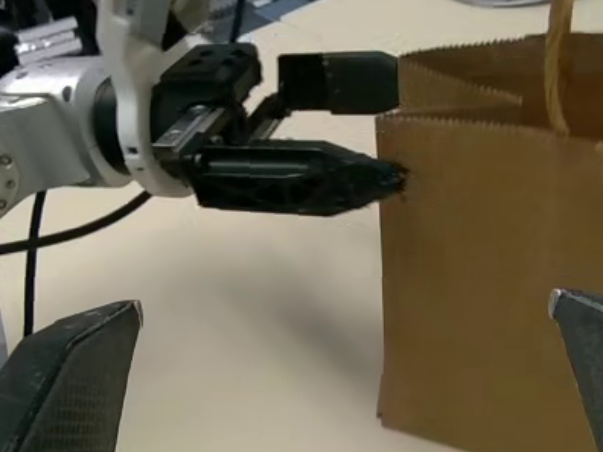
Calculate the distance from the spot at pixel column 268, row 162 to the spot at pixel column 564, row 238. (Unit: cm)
10 cm.
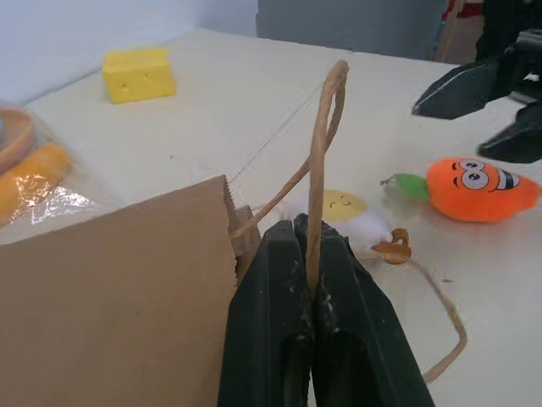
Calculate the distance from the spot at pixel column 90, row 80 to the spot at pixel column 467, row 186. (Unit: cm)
58 cm.
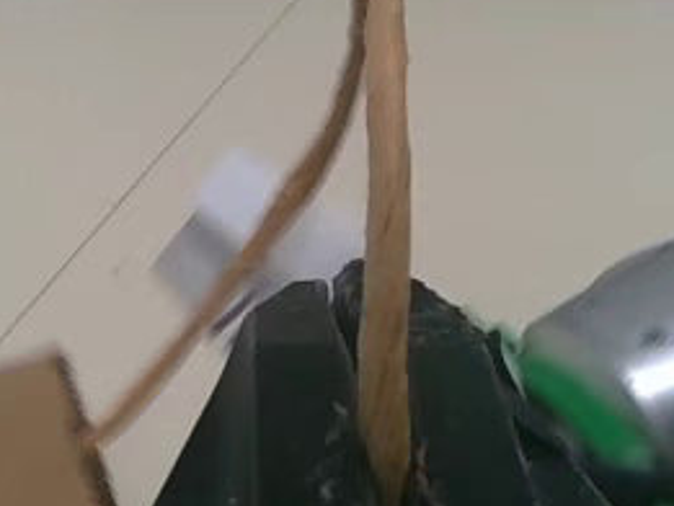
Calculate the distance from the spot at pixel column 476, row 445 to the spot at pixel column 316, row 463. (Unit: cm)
1 cm.
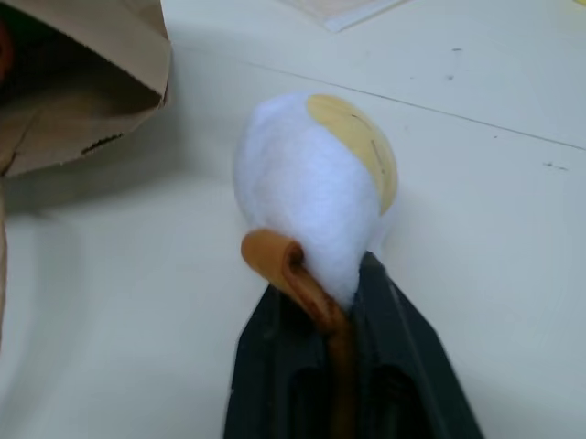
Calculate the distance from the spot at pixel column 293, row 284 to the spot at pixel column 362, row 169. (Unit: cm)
3 cm.
